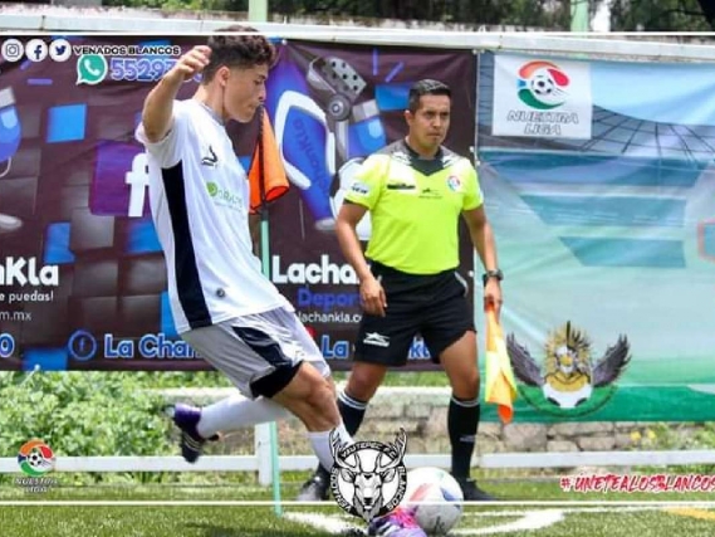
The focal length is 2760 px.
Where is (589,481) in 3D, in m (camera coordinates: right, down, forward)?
(1.36, 1.25, 16.22)

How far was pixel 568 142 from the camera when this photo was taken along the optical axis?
1612 centimetres

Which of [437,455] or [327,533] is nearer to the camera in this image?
[327,533]

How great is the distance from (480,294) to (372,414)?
4.59 feet

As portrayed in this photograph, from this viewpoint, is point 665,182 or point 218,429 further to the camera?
point 665,182

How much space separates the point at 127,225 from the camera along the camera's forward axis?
15.2 meters

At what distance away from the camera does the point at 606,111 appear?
16200 mm

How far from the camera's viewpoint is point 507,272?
16014mm

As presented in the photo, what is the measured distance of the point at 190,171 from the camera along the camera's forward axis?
9.84 m

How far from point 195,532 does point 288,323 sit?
45.6 inches

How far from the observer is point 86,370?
15.2 metres

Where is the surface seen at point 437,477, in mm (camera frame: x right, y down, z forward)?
(330, 855, 11320)

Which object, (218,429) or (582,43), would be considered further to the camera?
(582,43)

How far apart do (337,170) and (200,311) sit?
18.3 ft

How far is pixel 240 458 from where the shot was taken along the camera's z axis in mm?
15674

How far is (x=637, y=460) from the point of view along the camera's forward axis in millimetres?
16527

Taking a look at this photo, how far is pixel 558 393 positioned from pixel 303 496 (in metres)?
3.33

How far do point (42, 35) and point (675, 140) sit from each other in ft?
12.8

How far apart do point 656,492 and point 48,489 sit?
11.1 feet

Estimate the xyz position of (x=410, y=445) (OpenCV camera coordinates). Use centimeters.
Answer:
(32, 108, 1676)

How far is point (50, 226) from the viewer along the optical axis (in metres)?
15.1
